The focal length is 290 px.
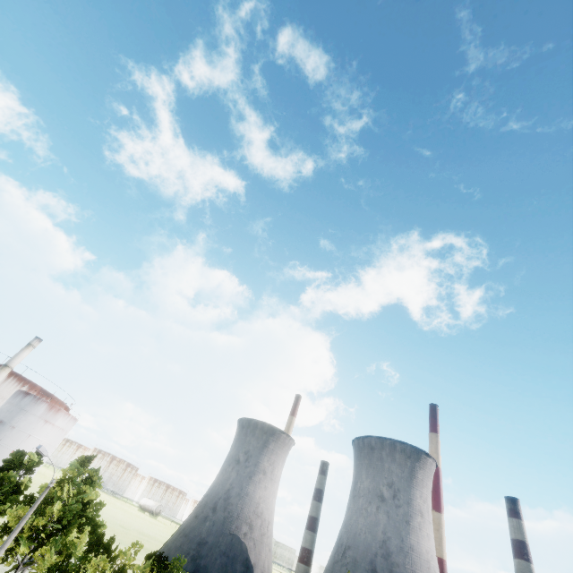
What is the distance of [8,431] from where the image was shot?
170ft

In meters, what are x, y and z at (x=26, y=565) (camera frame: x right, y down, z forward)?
(-19.70, 21.13, 21.70)

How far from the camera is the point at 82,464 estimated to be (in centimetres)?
2506

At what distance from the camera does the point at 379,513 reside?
235 ft

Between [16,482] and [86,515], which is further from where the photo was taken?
[16,482]

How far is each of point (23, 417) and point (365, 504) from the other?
7974cm

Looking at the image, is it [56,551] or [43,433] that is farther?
[43,433]

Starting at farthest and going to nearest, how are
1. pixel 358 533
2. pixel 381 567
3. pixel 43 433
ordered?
1. pixel 358 533
2. pixel 381 567
3. pixel 43 433

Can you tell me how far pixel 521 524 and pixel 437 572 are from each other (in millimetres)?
22522

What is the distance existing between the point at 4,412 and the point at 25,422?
4.46 meters

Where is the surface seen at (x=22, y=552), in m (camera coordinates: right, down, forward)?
(-18.98, 19.17, 20.62)

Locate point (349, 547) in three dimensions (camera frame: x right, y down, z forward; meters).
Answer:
(15.24, 63.03, 69.19)

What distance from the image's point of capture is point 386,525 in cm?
6944

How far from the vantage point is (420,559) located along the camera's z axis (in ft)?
214

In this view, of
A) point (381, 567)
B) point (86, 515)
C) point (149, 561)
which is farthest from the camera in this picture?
point (381, 567)

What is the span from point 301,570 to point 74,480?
3434 inches

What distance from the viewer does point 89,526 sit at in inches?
1056

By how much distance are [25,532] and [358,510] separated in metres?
77.7

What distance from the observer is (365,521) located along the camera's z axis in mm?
71750

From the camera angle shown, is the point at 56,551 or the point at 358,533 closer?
the point at 56,551

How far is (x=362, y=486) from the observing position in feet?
259

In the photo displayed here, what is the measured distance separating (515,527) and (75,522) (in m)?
90.0

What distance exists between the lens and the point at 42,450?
1966 cm
